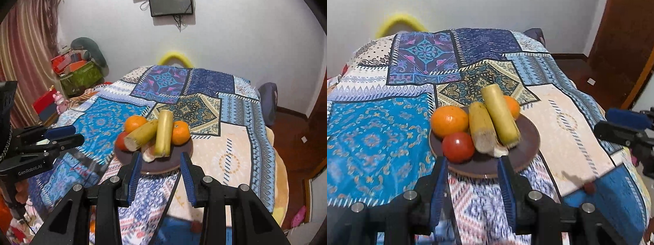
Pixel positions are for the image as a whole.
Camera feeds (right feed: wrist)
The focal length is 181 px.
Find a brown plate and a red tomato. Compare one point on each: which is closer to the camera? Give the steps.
Brown plate: pixel (527, 145), depth ≈ 29.7 cm
Red tomato: pixel (458, 146), depth ≈ 25.2 cm
Compare the depths: 25.2 < 29.7
Closer: red tomato
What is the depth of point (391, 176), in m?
0.250
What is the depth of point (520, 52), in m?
0.544
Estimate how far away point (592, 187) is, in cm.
25.0
